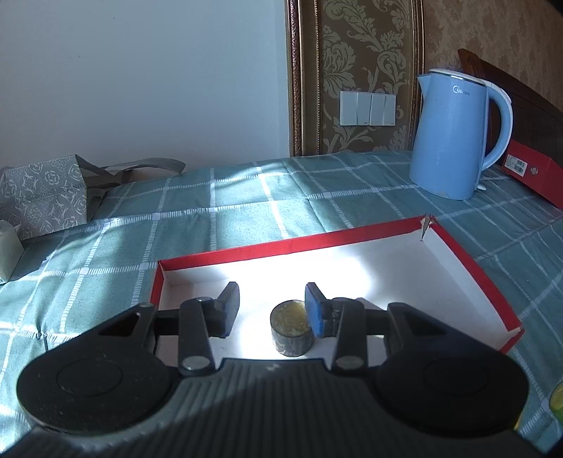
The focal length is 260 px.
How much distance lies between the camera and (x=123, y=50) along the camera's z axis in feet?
1.478

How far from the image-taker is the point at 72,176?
325 millimetres

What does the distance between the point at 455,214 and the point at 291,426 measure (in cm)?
43.8

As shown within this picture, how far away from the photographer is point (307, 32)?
0.465 m

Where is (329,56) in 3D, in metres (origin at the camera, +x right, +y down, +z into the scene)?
(0.132, -0.389, 0.511)

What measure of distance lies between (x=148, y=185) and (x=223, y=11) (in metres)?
0.438

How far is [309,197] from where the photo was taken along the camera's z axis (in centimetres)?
40.3

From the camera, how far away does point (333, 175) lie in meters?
0.481

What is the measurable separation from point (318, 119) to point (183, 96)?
0.329 meters

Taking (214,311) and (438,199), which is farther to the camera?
(438,199)

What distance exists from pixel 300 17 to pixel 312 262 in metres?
0.518

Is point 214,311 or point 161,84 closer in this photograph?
point 214,311

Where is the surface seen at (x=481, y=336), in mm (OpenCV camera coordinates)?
(198, 107, 173)

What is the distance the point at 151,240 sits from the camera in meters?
0.327

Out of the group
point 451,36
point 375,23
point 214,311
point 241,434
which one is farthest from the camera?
point 451,36

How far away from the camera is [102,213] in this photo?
381 mm

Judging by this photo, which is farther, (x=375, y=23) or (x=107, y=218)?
(x=375, y=23)

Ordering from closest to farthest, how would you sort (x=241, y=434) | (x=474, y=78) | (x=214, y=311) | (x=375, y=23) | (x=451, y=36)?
(x=241, y=434) → (x=214, y=311) → (x=474, y=78) → (x=375, y=23) → (x=451, y=36)

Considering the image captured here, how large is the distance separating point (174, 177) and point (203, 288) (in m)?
0.313

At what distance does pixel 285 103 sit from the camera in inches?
22.25

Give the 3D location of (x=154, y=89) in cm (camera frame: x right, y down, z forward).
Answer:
(-28.4, -32.2, 52.4)

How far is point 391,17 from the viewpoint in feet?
1.543

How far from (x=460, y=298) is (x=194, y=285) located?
0.278 m
